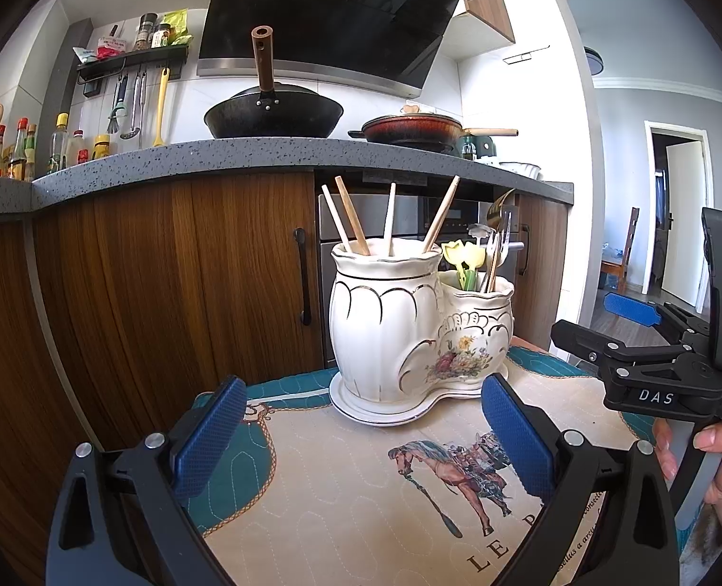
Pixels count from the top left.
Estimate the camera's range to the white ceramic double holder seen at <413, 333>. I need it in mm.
202
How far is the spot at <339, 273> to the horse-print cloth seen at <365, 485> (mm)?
161
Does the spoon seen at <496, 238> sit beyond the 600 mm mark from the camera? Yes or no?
No.
